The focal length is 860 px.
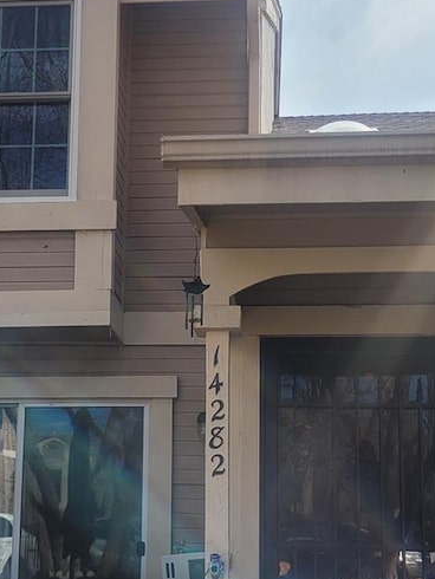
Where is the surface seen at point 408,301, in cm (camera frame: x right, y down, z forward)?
(102, 7, 469)

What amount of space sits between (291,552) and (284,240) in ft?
5.62

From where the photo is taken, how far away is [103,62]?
5.98 metres

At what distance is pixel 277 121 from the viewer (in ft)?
29.1

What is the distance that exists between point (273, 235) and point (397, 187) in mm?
614

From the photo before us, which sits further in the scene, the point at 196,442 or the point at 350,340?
the point at 196,442

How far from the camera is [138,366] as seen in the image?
19.1 ft

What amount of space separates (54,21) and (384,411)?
3625mm

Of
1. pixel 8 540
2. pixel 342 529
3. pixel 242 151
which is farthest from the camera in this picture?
pixel 8 540

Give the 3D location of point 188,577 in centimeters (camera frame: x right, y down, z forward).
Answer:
(-18, 181, 528)

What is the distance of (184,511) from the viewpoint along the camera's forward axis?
221 inches

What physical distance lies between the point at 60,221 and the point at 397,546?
293 cm

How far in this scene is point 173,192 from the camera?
6168 mm

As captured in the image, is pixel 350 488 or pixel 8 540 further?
pixel 8 540

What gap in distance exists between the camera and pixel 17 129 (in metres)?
6.10

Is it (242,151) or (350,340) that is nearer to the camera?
(242,151)

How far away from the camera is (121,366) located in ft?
19.1

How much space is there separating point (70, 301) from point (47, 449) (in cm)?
107

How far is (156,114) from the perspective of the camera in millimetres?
6327

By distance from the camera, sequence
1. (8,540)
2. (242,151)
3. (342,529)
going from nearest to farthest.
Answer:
(242,151)
(342,529)
(8,540)

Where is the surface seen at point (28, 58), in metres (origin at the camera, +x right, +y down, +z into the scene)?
(-1.34, -1.63, 6.19)

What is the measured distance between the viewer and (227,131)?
243 inches

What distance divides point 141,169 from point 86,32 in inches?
39.0
